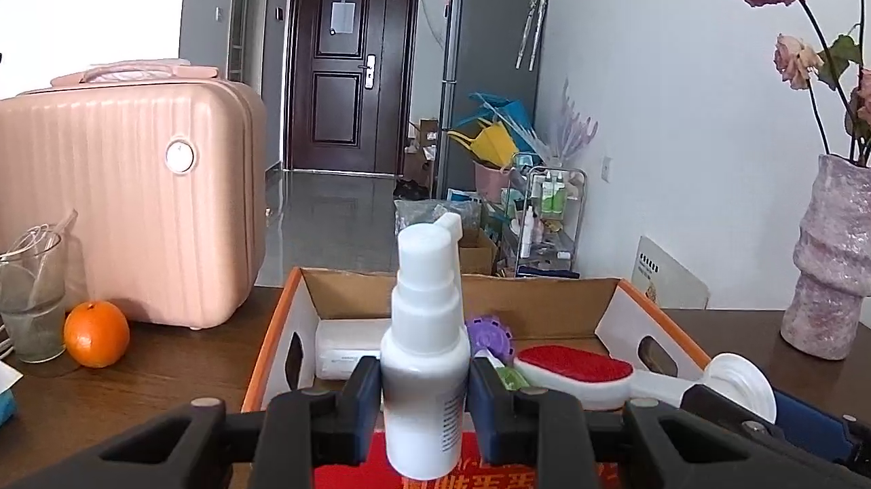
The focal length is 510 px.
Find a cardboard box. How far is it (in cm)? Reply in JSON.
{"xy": [589, 314], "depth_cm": 50.3}
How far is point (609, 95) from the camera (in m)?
1.793
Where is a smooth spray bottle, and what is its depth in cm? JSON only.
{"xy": [427, 344], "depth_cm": 13.5}
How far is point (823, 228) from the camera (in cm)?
45.6
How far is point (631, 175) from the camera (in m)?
1.599
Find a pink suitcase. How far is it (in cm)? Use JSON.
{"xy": [151, 148], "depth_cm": 38.0}
